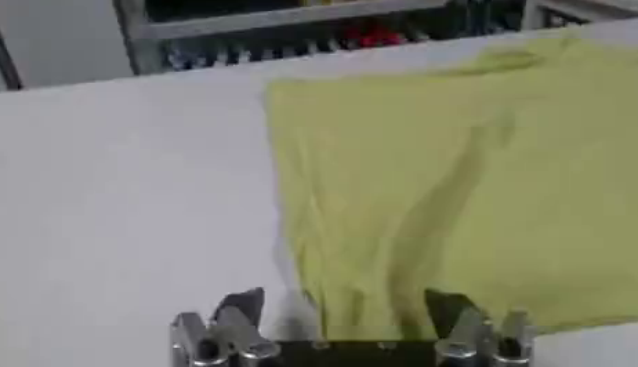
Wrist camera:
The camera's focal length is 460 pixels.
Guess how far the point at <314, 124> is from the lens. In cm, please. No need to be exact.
44 cm

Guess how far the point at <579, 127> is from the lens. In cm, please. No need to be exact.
39 cm

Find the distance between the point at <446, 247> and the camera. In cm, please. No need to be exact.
27 cm

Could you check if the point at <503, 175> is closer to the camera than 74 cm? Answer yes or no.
Yes

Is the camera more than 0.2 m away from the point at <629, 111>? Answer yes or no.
Yes

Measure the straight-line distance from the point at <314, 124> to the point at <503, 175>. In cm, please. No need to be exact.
18 cm

